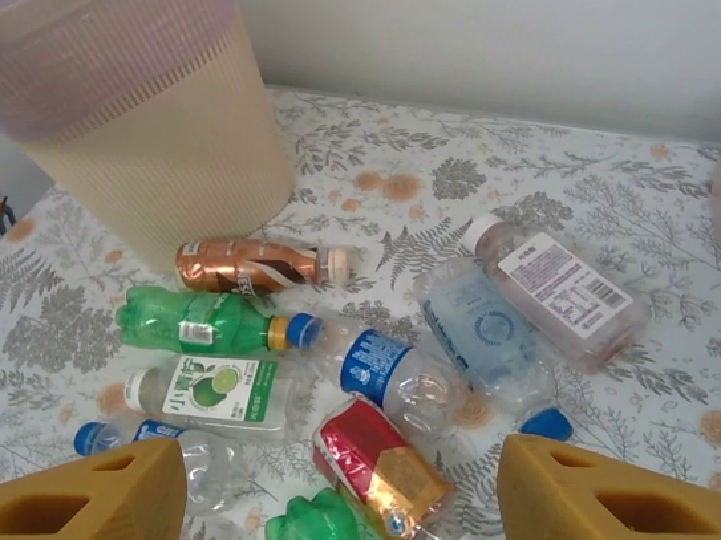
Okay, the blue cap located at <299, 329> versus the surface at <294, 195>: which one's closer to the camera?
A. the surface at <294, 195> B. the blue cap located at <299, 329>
B

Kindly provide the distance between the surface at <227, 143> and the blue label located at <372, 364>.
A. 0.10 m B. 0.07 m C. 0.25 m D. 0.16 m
C

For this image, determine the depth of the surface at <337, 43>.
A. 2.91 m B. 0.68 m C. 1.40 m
B

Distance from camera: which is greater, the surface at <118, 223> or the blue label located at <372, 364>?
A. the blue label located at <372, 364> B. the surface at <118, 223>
B

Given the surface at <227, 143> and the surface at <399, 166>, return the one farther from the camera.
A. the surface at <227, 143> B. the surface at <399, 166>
B

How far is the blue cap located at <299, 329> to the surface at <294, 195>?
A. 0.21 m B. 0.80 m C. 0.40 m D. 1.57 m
A

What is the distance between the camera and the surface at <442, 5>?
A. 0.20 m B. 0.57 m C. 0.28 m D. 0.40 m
B

